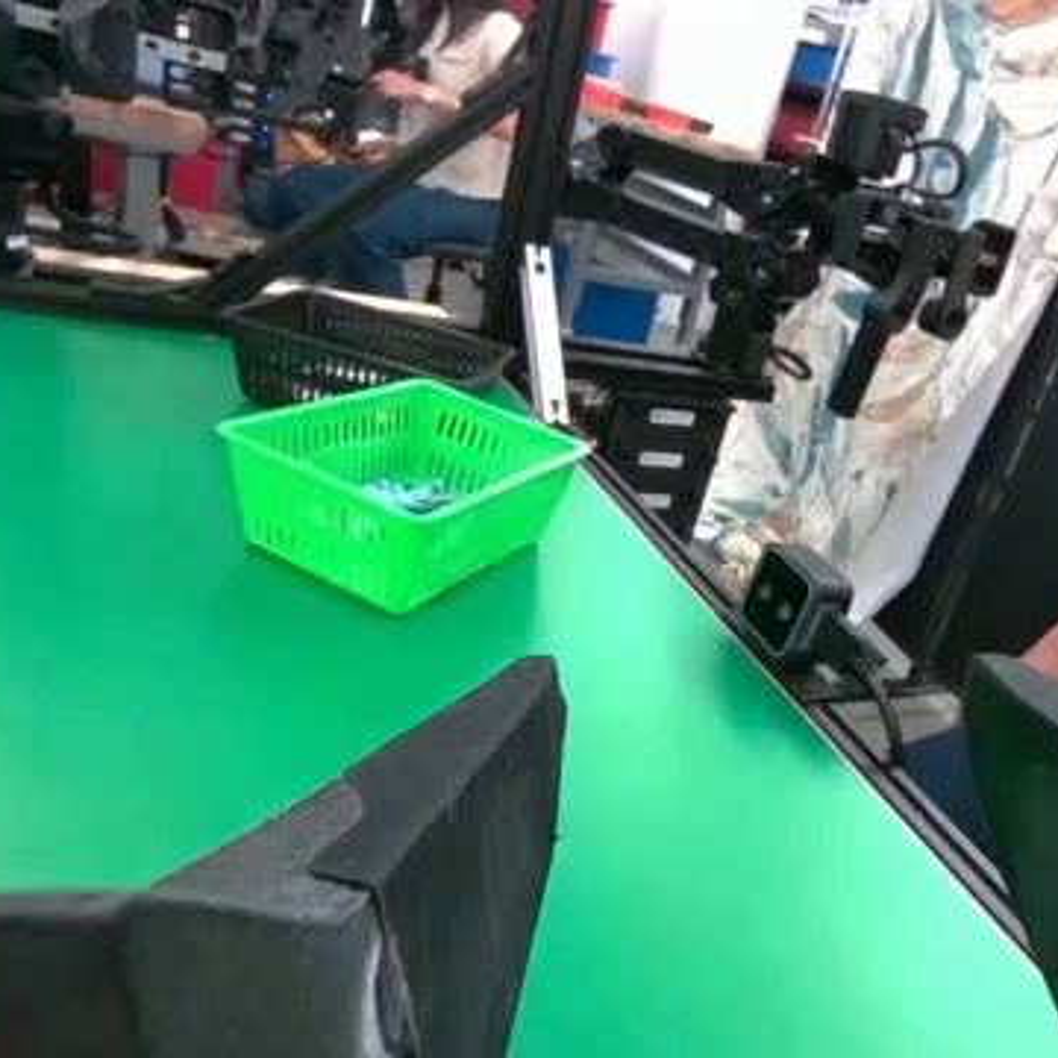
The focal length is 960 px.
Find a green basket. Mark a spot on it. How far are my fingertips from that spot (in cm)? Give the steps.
Where the fingertips would meet: at (763, 703), depth ≈ 11.0 cm
Green basket: at (409, 430), depth ≈ 55.7 cm
Forward = object depth - fingertip depth = 55.7 - 11.0 = 44.7 cm
Right of the fingertips ≈ -16.5 cm
Down from the fingertips ≈ -8.1 cm
Distance = √(forward² + right² + down²) = √(44.7² + (-16.5)² + (-8.1)²) = 48.3 cm
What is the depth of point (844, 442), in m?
3.125
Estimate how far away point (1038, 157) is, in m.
2.235
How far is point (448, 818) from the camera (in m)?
0.070
